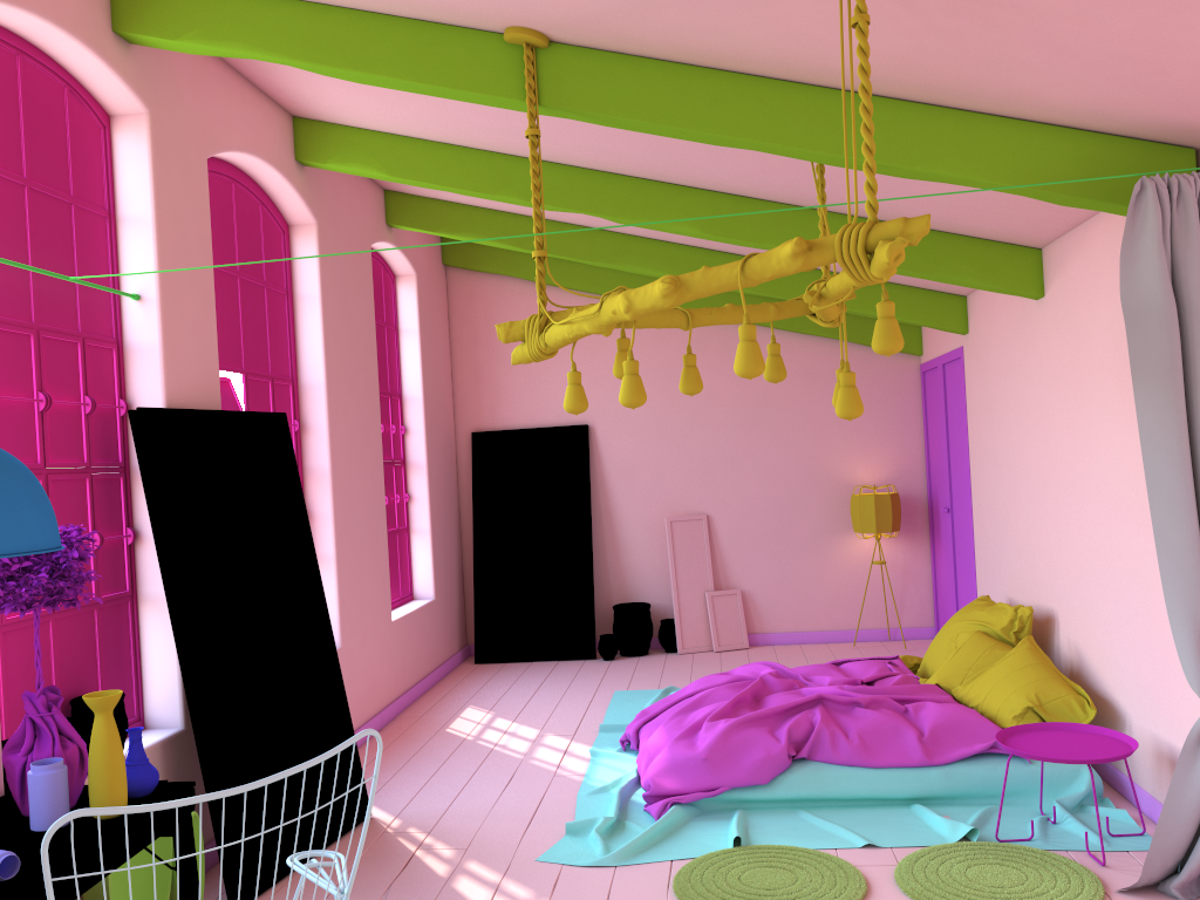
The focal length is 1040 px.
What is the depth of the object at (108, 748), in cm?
327.1
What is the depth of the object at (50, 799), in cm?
321.8
